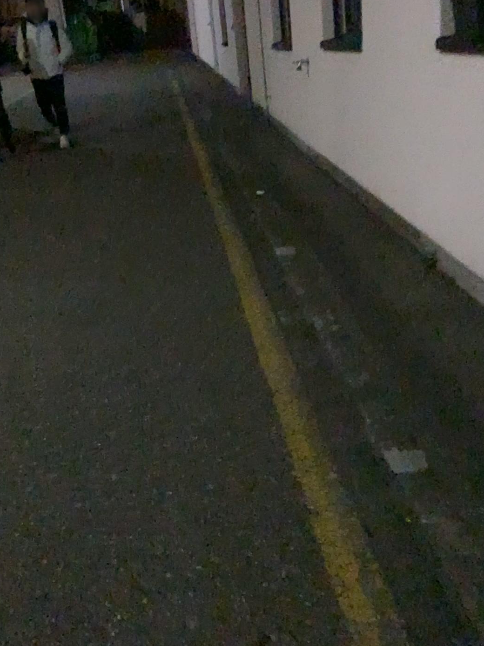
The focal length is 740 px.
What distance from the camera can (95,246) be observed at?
4.69m

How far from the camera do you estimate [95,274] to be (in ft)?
13.9

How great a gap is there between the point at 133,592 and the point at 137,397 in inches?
41.3

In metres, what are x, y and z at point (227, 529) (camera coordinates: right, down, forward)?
(-0.04, 0.58, 2.11)

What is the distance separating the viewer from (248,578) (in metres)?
1.93

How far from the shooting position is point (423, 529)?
2.02 metres

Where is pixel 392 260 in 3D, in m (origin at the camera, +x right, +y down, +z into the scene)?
(0.79, -0.33, 3.91)

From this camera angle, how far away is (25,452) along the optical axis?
8.39 ft

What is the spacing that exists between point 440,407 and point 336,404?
375mm

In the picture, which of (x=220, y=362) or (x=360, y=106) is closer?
(x=220, y=362)

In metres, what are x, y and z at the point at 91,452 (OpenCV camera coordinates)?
(-0.51, 0.44, 2.53)

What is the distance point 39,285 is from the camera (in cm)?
414

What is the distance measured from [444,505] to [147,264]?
105 inches

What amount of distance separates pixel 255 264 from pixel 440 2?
5.41 feet

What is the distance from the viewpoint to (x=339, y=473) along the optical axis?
7.62ft

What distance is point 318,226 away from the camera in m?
4.64

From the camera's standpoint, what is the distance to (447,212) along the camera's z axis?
3.57 metres

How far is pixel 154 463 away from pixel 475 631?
1.14 metres

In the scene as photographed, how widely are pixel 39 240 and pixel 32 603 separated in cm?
335
